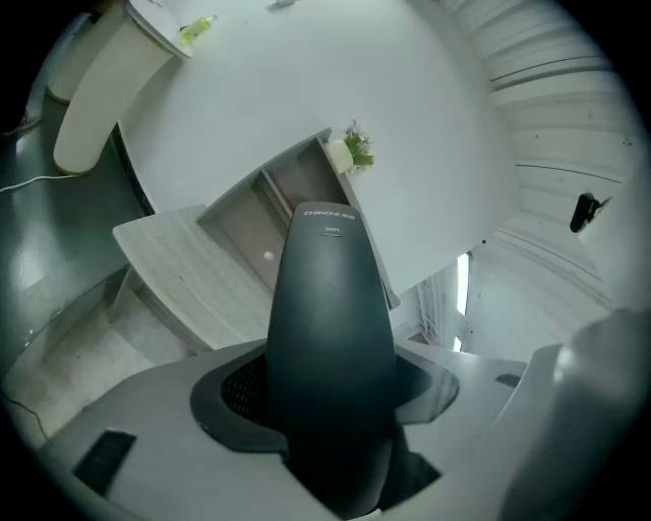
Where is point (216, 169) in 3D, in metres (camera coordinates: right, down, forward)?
(-0.499, -0.419, 0.548)

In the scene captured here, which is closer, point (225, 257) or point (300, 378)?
point (300, 378)

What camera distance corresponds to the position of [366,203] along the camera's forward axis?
690mm

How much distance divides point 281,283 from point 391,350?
0.260 feet

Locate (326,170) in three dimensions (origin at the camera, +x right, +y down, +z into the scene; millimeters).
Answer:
(0, -387, 597)

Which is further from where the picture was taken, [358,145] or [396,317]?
[396,317]

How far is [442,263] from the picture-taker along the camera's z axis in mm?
887

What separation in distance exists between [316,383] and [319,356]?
1.4 centimetres

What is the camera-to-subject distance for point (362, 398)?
0.210 feet

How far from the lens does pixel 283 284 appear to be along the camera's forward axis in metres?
0.095

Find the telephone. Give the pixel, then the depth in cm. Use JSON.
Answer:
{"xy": [332, 345], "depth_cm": 7.9}

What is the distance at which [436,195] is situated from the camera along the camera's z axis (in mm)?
705

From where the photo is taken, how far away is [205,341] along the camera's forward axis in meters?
0.326

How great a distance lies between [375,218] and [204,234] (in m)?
0.762

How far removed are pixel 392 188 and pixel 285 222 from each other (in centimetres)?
53.5

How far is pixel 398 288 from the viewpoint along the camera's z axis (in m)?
0.916

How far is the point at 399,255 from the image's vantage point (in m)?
0.822
